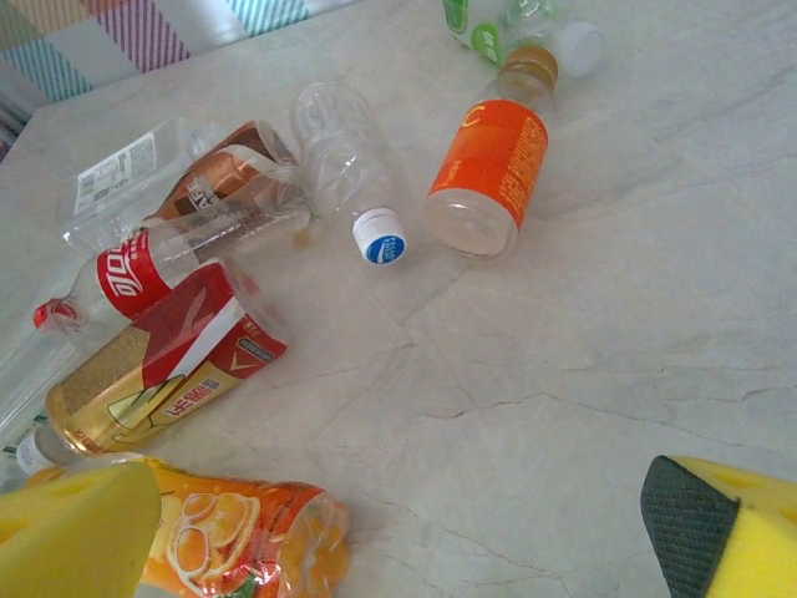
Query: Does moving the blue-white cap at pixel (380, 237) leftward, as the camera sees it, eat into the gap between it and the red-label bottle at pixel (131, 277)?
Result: Yes.
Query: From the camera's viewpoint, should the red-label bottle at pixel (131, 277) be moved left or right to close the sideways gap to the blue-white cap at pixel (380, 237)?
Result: Right.
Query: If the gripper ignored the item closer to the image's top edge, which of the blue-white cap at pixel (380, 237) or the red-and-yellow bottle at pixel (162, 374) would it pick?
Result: The red-and-yellow bottle.
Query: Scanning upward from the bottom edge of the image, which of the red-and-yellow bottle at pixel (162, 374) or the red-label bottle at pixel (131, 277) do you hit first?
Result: The red-and-yellow bottle.
